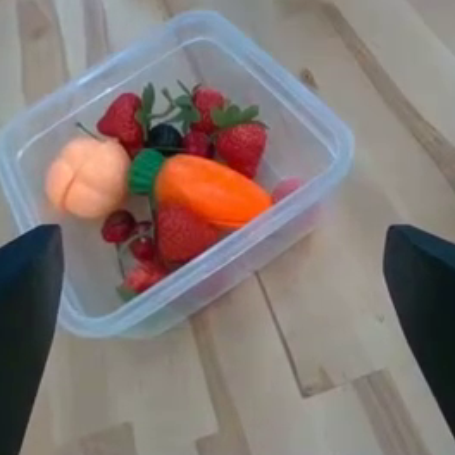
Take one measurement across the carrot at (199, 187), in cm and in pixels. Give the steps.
True size ≈ 3.1 cm
Opposite edges: (191, 210), (211, 160)
Size in the image = √((211 − 191)² + (210 − 160)²) = 54 px
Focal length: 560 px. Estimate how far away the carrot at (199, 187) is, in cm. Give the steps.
Distance from the camera = focal length × true size / size in the image = 560 × 3.1 / 54 = 32.1 cm
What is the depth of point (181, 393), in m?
0.29
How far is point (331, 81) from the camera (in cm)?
38.7
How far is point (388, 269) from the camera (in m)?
0.11
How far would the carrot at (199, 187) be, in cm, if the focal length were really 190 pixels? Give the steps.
Distance from the camera = focal length × true size / size in the image = 190 × 3.1 / 54 = 10.9 cm
